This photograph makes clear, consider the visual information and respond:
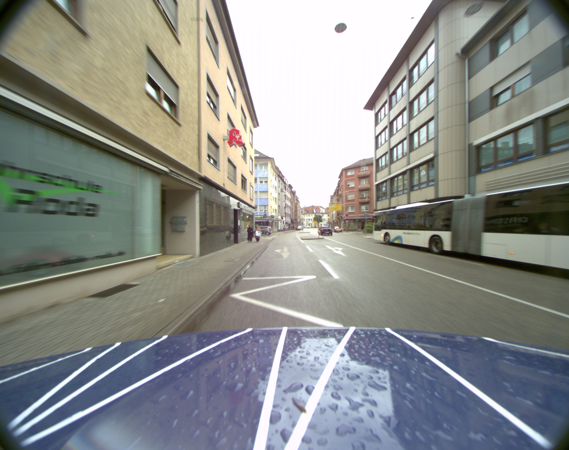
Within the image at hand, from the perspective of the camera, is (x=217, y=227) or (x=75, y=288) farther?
(x=217, y=227)

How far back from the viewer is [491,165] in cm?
1267

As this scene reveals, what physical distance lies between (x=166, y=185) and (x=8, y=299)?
16.7 ft

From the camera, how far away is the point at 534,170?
10.4 m

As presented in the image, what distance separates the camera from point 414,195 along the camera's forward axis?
718 inches

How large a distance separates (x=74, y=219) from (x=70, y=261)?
80 cm

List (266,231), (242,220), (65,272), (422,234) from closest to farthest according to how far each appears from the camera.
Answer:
(65,272), (422,234), (242,220), (266,231)

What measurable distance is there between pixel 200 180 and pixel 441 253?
12420mm

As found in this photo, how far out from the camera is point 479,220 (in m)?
8.15

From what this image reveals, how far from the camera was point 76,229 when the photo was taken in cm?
398

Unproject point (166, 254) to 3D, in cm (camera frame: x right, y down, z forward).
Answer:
(-533, 120, 896)

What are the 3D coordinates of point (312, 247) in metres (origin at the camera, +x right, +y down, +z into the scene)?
(2.01, 1.45, 14.69)

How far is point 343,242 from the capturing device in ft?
59.0

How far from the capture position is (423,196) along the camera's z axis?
17092 mm

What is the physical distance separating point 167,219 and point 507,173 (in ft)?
61.0

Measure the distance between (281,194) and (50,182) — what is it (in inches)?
2049

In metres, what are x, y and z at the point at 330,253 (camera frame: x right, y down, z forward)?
(2.52, 1.50, 11.33)

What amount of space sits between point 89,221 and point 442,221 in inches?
546

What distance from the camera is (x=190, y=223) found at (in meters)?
8.94

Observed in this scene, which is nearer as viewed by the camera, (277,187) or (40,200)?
(40,200)

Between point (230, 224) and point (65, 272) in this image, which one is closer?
point (65, 272)

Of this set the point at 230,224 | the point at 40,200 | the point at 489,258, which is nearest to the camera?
the point at 40,200

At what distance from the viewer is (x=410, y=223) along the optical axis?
12.8 m
